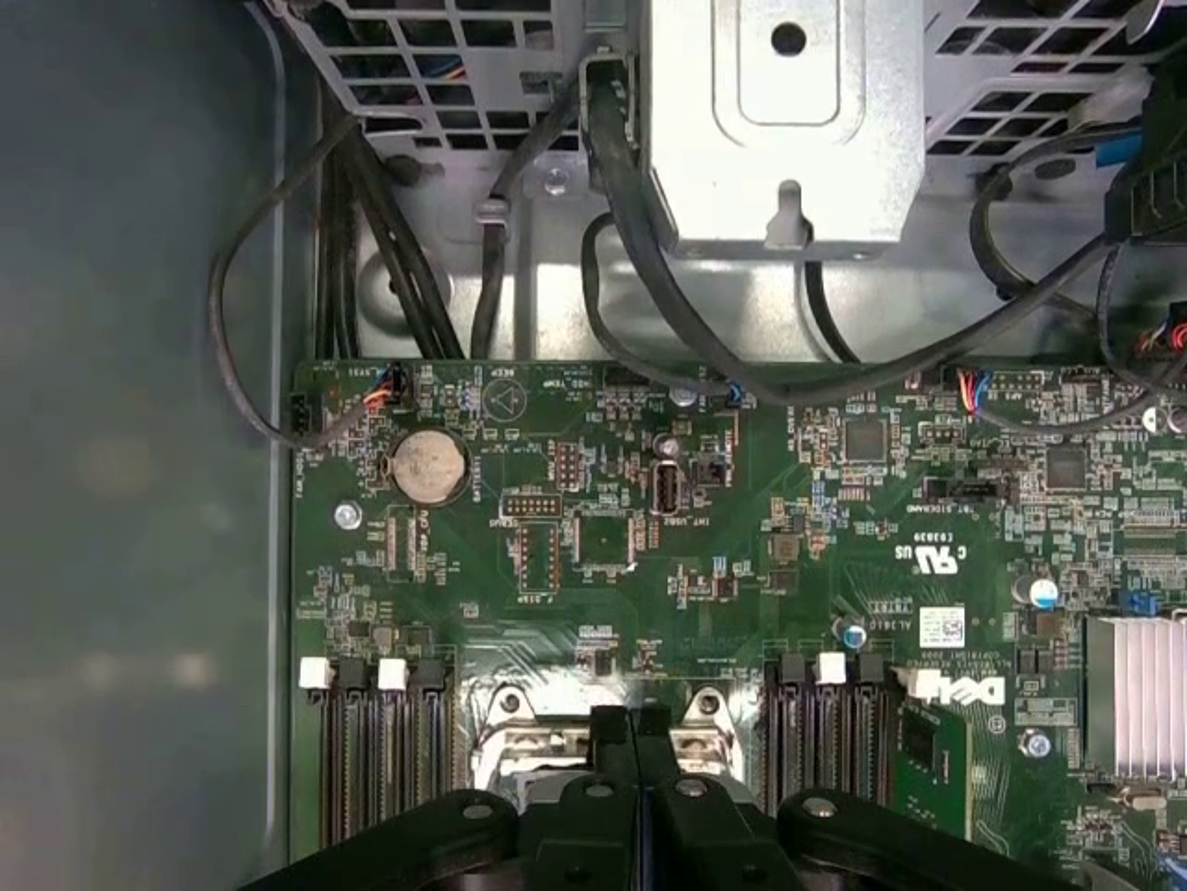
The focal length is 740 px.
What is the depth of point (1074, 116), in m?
0.19
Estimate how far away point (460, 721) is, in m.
0.21
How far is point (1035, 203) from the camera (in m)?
0.23
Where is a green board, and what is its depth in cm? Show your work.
Position in the image: (627, 546)
Edges: (294, 604), (1082, 628)
Size in the image = √((1082 - 294)² + (628 - 604)²) = 788 px
True size ≈ 22.4 cm
Depth = focal length · true size / size in the image = 740 · 22.4 / 788 = 21.0 cm
